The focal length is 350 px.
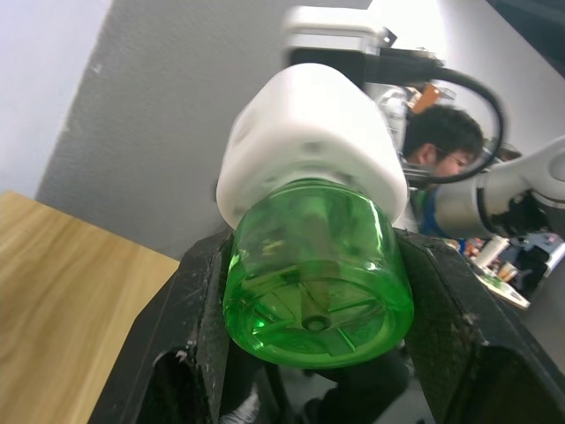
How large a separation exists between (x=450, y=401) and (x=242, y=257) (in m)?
0.05

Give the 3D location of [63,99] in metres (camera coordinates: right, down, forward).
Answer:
(-0.319, -0.158, 0.507)

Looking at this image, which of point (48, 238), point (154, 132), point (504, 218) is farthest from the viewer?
point (154, 132)

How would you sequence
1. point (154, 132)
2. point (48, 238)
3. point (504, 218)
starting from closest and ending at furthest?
point (504, 218) < point (48, 238) < point (154, 132)

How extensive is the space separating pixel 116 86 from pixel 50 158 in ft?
0.54

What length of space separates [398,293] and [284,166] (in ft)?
0.14

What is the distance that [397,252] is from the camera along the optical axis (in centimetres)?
8.2

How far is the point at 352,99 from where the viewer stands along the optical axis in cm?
10.6

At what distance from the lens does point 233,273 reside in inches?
2.98

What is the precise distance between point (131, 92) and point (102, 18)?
107 millimetres

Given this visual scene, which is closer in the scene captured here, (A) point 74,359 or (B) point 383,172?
(B) point 383,172

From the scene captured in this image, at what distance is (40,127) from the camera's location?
0.48 m

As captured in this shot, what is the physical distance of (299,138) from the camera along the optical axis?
0.09 m

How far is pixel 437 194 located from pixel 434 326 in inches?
11.58

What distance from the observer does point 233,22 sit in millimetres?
533

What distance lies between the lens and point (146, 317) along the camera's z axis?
63mm

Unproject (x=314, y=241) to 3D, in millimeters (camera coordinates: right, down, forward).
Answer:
(7, 7, 74)

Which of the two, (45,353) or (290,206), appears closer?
(290,206)

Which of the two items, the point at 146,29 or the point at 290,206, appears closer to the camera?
the point at 290,206

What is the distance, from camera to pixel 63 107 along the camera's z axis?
0.52 metres

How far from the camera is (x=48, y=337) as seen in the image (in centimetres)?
32.9

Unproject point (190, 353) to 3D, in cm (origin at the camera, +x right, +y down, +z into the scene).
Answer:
(-1.5, 2.4, 5.8)

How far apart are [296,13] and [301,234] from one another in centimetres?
12.5
